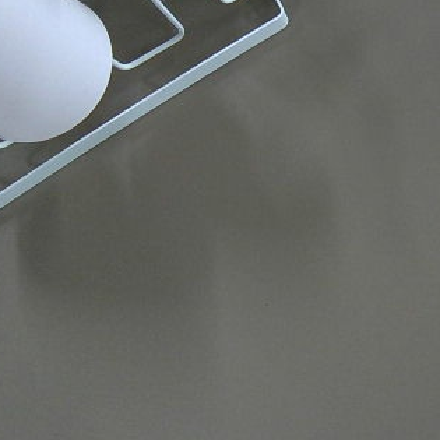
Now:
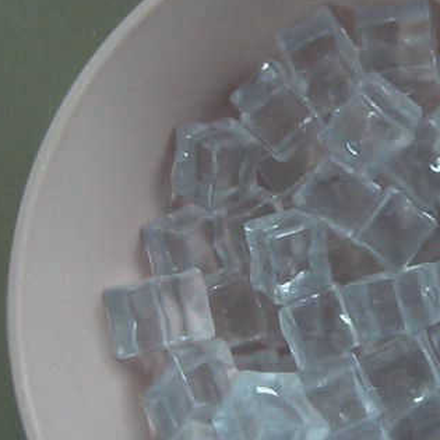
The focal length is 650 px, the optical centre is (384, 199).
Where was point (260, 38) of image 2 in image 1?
out of view
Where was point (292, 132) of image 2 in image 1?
out of view
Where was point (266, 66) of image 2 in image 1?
out of view
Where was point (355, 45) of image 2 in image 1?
out of view
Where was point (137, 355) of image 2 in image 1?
out of view
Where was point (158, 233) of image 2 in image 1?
out of view
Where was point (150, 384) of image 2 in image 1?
out of view
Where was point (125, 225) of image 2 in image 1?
out of view
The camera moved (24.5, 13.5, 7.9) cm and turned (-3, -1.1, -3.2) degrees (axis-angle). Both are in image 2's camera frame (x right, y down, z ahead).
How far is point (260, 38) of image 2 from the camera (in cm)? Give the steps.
Same point in image 1: out of view, so can't triangulate
Depth: about 20.3 cm
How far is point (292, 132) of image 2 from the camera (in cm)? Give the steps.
Same point in image 1: out of view, so can't triangulate
Depth: about 21.1 cm
